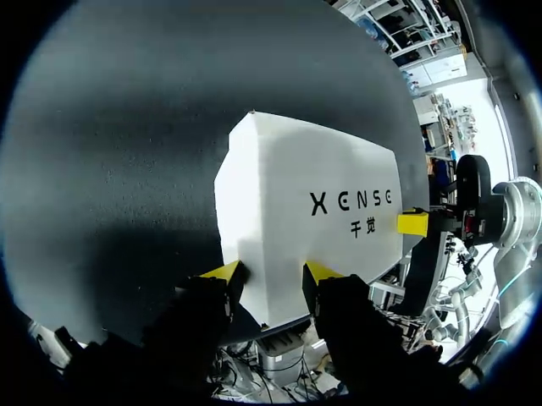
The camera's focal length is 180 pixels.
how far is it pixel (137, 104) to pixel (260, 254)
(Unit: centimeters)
14.4

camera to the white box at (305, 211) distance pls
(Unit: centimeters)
10.8

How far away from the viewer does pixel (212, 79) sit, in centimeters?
12.5

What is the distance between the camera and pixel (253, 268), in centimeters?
9.9

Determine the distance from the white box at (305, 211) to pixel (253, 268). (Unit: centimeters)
4.6

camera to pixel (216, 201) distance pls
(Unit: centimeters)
12.8

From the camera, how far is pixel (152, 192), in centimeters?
10.5

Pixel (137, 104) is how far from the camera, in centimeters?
9.6

